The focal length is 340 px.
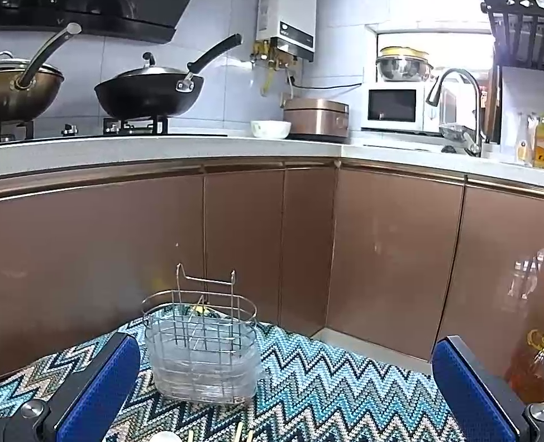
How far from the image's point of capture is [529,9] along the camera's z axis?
65.5 centimetres

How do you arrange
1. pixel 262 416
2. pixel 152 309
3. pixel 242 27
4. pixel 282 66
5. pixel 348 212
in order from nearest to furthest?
1. pixel 262 416
2. pixel 152 309
3. pixel 348 212
4. pixel 242 27
5. pixel 282 66

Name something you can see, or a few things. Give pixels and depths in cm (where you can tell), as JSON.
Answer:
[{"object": "zigzag cloth", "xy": [351, 421], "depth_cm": 37.9}, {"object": "oil bottle", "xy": [532, 368], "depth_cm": 72.6}, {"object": "wire utensil caddy", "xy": [201, 350]}]

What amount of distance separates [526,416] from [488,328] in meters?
1.110

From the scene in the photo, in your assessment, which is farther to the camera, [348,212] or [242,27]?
[242,27]

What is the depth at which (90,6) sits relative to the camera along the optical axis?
2.711ft

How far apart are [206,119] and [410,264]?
3.294 feet

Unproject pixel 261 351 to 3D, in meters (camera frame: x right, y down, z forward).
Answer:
(-0.019, 0.216, 0.546)

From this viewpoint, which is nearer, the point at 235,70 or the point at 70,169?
the point at 70,169

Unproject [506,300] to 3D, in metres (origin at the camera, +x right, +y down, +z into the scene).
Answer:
(0.732, 0.241, 0.874)

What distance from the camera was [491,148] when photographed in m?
1.309

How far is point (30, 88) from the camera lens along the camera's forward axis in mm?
548

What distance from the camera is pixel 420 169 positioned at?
101.5 centimetres

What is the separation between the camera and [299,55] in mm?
1610

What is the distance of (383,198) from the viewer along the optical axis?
1.114m

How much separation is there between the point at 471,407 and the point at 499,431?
0.015 m

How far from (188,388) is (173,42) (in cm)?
127.1

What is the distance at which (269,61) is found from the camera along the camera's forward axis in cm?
159.4
